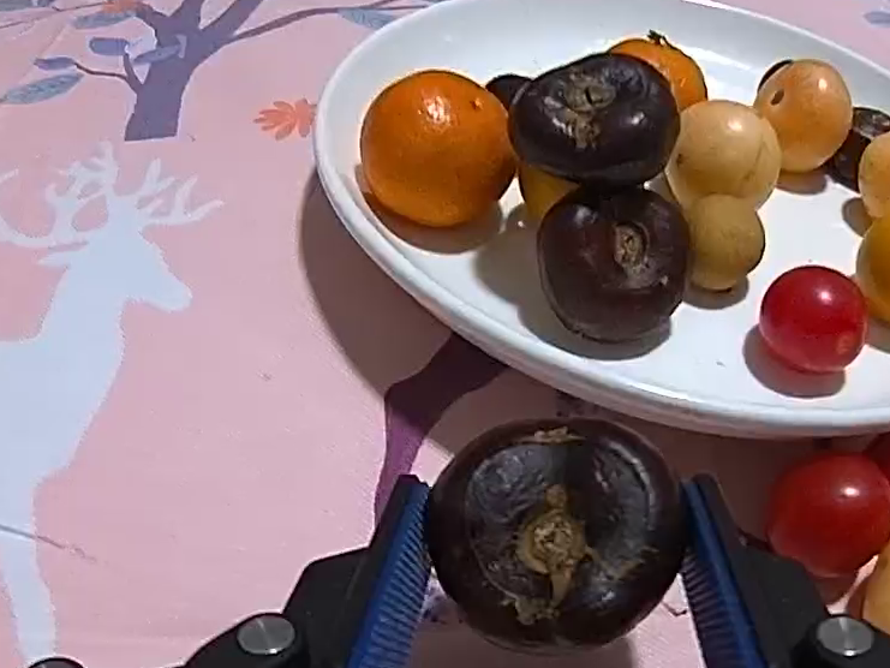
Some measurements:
Moving the red tomato at 813,311 and the dark round fruit at 553,523 only sideways so that one eclipses the other as seen from the camera, which does the eclipsing, the dark round fruit at 553,523 or the red tomato at 813,311? Answer in JSON. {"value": "the dark round fruit"}
Splitting the picture with one vertical line so the red tomato at 813,311 and the dark round fruit at 553,523 land on different sides, which side gets the red tomato at 813,311: right or left? Answer in JSON. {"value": "right"}
Would you be wrong to say the red tomato at 813,311 is in neither the centre nor the right of the picture? Answer in JSON. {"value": "yes"}
With only the camera's flash lighting them and equally reflective surfaces, which should I tell someone will look dimmer, the dark round fruit at 553,523 or the red tomato at 813,311? Answer in JSON. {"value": "the red tomato"}
